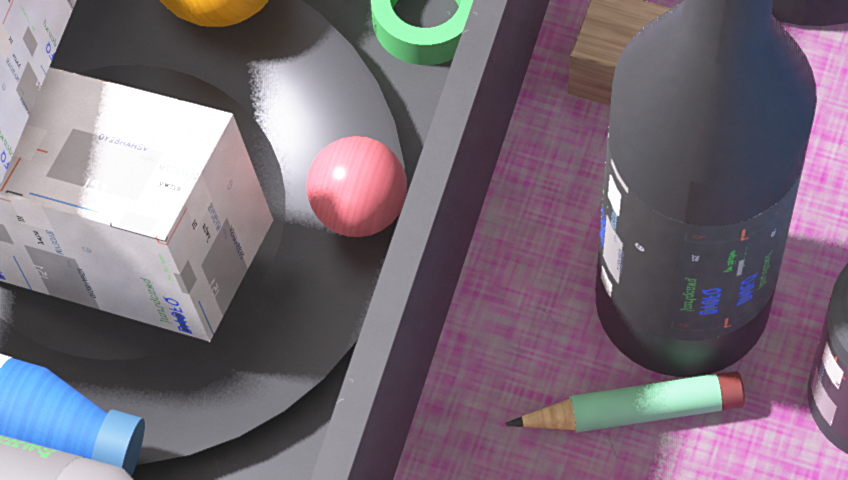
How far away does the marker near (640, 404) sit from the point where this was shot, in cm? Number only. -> 117.0
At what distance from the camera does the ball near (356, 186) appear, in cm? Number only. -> 117.0
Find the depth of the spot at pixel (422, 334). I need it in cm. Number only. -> 114.6
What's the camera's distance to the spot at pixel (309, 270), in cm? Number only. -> 120.2
